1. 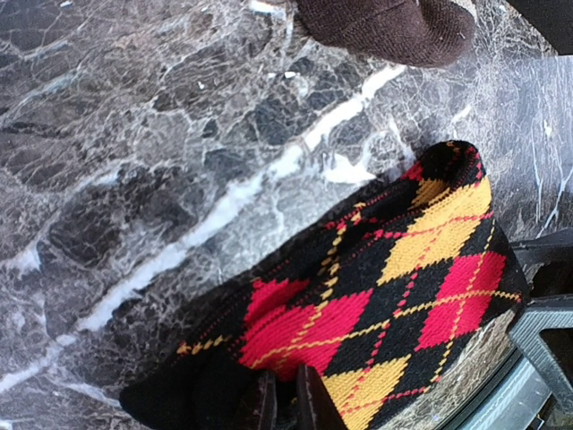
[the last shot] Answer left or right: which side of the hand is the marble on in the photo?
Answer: left
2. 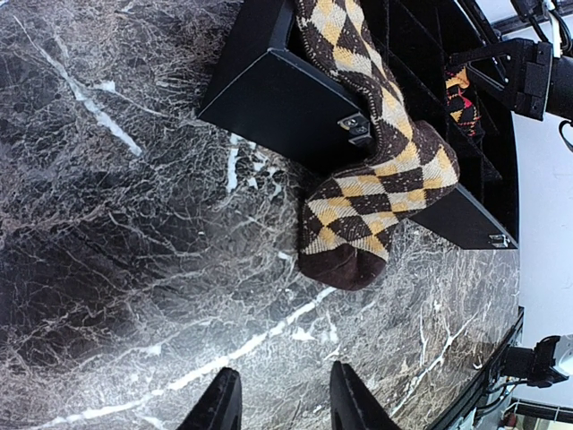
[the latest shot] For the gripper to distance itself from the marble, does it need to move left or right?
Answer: right
